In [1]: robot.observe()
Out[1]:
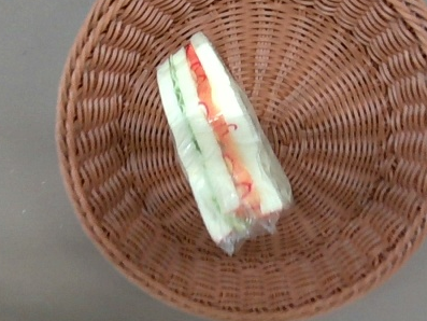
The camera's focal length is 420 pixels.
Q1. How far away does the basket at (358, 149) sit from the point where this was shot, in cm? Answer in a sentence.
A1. The depth is 33.8 cm.

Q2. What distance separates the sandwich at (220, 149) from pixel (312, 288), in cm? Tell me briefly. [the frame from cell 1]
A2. roughly 16.3 cm

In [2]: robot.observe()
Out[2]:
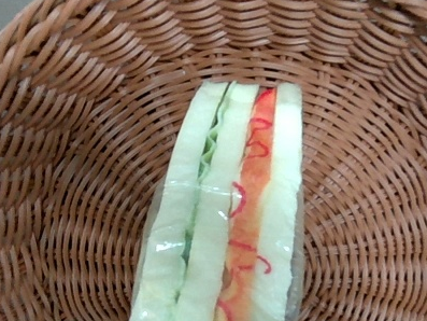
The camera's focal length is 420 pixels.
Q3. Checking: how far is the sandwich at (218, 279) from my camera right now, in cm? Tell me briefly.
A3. 13.2 cm from the camera.

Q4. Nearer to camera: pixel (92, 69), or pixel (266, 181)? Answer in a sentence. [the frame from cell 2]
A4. The closer one is pixel (266, 181).

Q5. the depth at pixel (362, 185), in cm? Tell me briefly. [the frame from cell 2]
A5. Around 21.0 cm.

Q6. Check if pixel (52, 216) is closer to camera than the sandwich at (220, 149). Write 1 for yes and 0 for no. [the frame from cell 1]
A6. 0

